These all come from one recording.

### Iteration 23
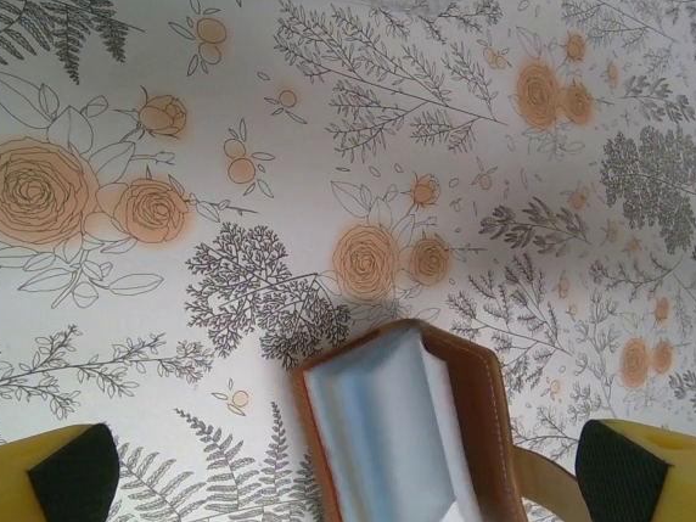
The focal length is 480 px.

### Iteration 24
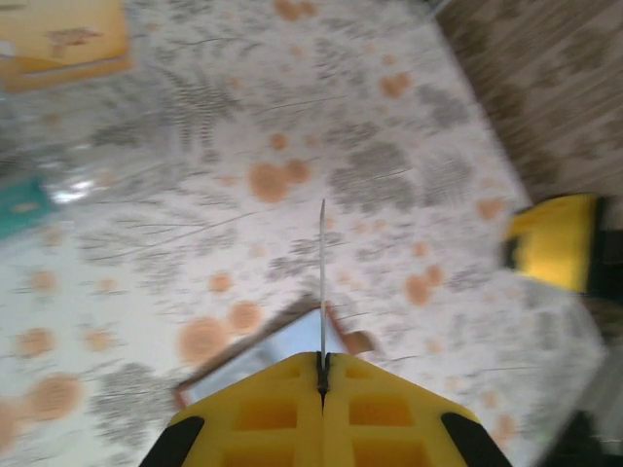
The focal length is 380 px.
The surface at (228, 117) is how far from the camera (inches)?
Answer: ~15.8 inches.
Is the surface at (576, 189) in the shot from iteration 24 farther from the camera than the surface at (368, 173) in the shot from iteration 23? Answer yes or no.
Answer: Yes.
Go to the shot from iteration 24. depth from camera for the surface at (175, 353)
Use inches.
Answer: ~11.9 inches.
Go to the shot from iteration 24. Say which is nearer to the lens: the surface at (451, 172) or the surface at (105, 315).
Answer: The surface at (105, 315).
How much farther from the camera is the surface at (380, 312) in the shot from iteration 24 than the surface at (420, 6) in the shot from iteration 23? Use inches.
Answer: 6.1 inches.
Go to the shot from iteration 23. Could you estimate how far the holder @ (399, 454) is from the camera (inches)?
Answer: ~7.9 inches.
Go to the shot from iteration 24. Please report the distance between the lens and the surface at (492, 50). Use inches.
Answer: ~27.8 inches.
